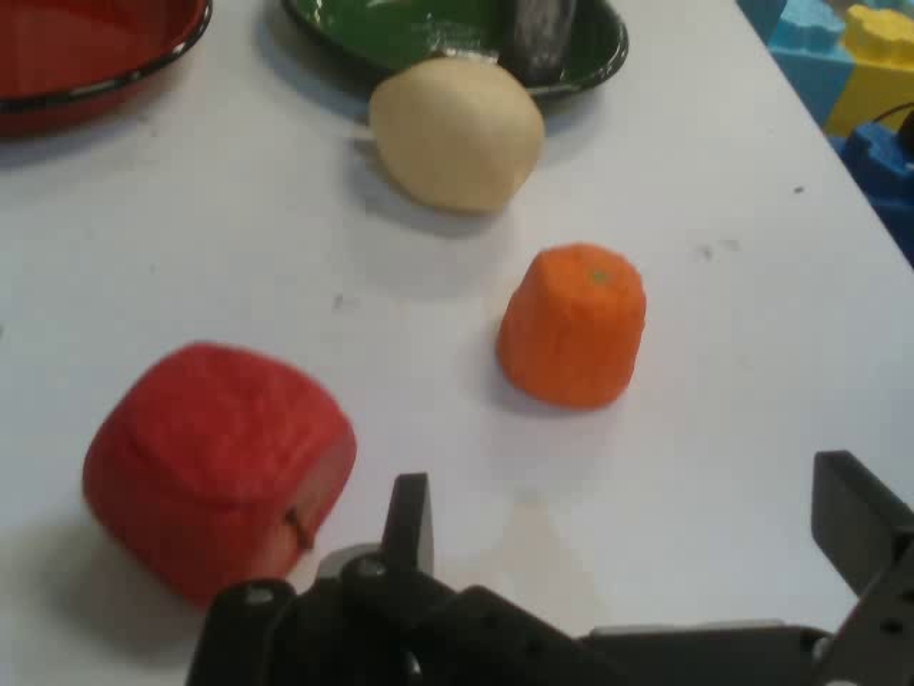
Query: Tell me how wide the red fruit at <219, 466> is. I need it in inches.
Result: 2.9
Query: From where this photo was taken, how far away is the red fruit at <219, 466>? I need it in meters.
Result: 0.232
